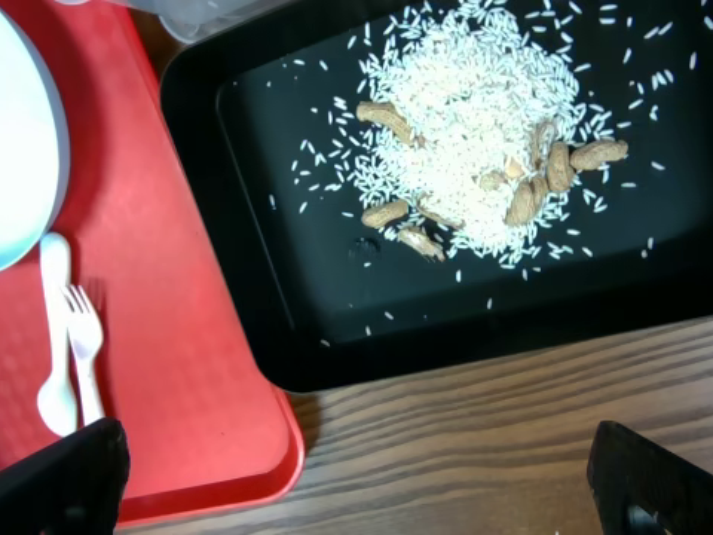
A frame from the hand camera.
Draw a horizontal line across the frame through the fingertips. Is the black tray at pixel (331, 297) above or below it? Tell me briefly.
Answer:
The black tray at pixel (331, 297) appears above the fingertips in the frame.
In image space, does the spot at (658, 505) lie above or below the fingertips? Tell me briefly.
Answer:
The spot at (658, 505) appears below the fingertips in the photo.
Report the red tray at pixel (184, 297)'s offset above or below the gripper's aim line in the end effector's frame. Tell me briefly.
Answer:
It's 7.4 cm down in the gripper's frame.
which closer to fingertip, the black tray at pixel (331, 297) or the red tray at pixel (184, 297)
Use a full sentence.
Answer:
Checking the black tray at pixel (331, 297) against the red tray at pixel (184, 297), the one nearer my gripper is the black tray.
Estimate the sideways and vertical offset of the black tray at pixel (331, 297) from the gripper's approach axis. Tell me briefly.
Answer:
Shift 1.7 cm left and 6.5 cm down.
